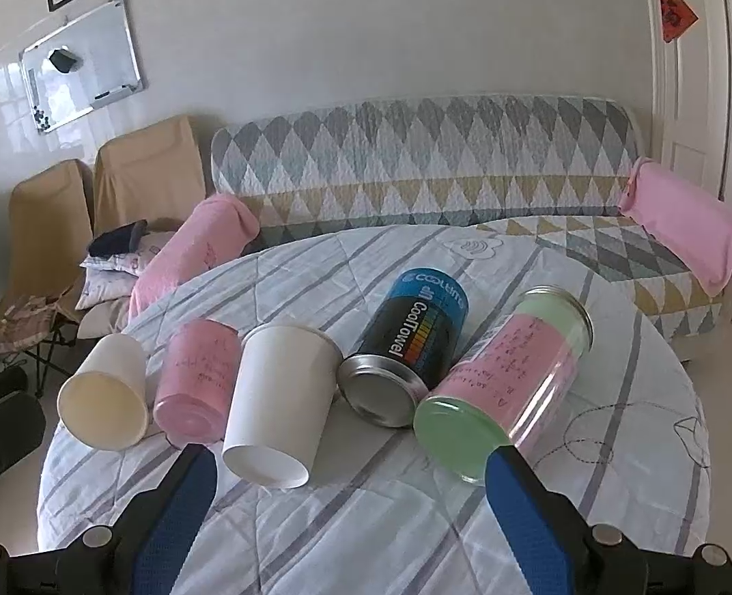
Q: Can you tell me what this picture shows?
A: A gripper faces a round table with a striped cloth, where cups and cylindrical containers stand in a row, with a diamond-patterned sofa and chairs in the room behind.
Q: whats closer to the camera the point at x=206, y=7 or the pink cup near x=196, y=383
Format: JSON
A: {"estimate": "pink cup near x=196, y=383"}
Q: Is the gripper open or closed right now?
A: It's open.
